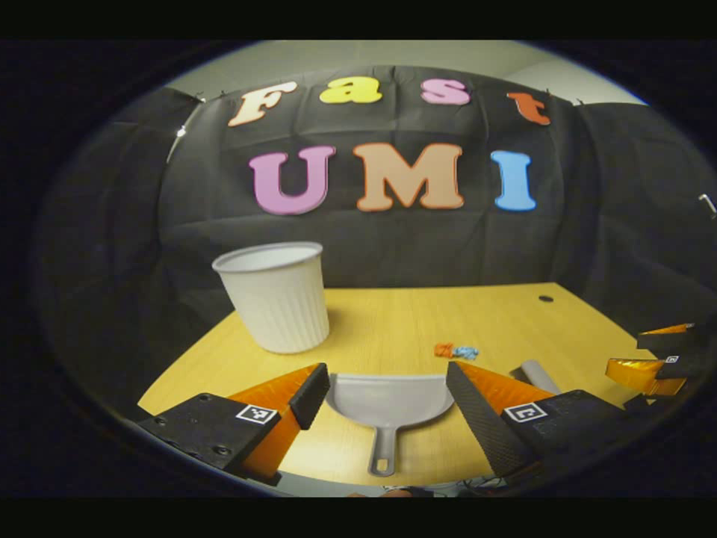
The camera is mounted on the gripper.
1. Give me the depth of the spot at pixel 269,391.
Roughly 10.2 cm from the viewpoint.
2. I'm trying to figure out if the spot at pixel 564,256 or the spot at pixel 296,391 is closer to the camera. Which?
The closer one is the spot at pixel 296,391.
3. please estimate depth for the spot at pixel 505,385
Somewhere near 9.0 cm.
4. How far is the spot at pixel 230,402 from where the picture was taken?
The spot at pixel 230,402 sits about 7.9 cm away.
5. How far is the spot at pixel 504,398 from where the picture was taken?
Approximately 7.9 cm.
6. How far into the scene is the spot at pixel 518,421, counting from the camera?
Maybe 5.4 cm.
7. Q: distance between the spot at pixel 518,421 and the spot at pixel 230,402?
I'd say 11.9 cm.
